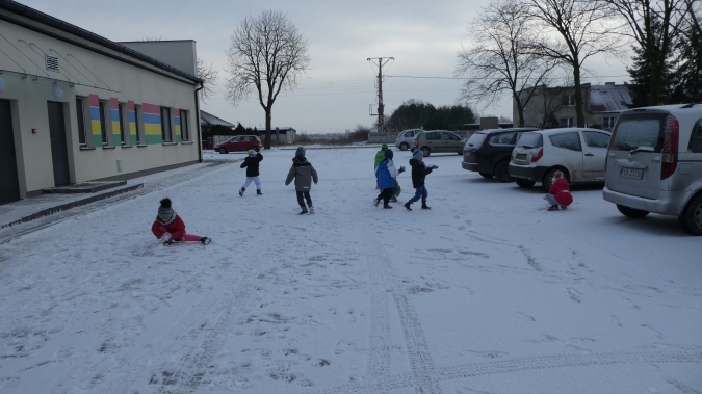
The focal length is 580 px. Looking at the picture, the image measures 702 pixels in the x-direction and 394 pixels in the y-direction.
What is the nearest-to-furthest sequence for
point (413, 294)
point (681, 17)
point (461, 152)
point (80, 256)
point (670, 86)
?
1. point (413, 294)
2. point (80, 256)
3. point (681, 17)
4. point (461, 152)
5. point (670, 86)

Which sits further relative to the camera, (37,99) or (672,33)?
(672,33)

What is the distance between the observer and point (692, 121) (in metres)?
8.23

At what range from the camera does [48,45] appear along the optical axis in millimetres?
15164

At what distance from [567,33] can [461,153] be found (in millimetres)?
9389

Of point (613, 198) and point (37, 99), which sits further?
point (37, 99)

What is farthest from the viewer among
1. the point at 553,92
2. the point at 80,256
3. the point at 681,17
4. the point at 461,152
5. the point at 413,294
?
the point at 553,92

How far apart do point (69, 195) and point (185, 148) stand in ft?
47.3

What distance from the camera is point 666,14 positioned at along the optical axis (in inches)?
851

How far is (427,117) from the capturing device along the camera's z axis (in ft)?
257

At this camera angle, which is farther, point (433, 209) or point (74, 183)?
point (74, 183)

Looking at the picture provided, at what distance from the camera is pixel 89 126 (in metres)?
17.5

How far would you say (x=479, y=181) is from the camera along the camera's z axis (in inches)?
695

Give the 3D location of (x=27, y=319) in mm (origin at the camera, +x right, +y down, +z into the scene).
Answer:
(-3052, 1158, 5430)

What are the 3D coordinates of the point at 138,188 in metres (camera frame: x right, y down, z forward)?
(-6.47, -0.25, 17.55)

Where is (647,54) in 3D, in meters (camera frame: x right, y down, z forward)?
(11.96, -5.75, 23.22)

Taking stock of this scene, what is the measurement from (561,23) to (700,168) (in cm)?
2872

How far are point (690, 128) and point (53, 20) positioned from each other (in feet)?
48.2

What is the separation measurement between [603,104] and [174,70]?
55.2 meters

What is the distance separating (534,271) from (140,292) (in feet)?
14.8

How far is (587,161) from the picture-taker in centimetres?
1349

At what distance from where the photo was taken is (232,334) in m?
4.93

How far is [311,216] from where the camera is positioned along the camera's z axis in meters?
11.4
